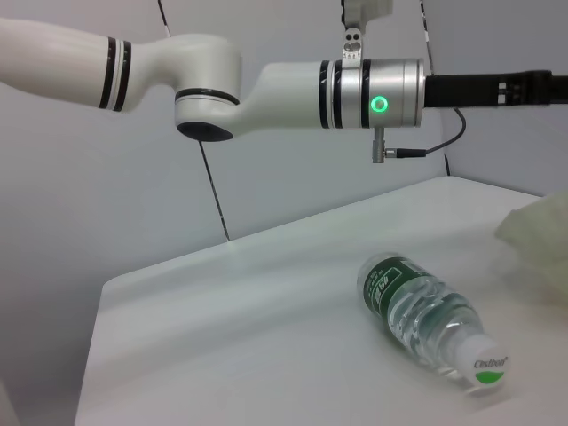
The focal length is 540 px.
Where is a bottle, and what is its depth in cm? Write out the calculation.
Location: (430, 319)
Endpoints: (405, 348), (460, 295)
Apparent size = sqrt((460 - 405)**2 + (348 - 295)**2) = 76 px
Real size ~ 5.9 cm
Depth = focal length * real size / apparent size = 540 * 5.9 / 76 = 41.9 cm
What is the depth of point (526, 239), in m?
0.505
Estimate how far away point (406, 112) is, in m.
0.421
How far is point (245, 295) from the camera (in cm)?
63.0
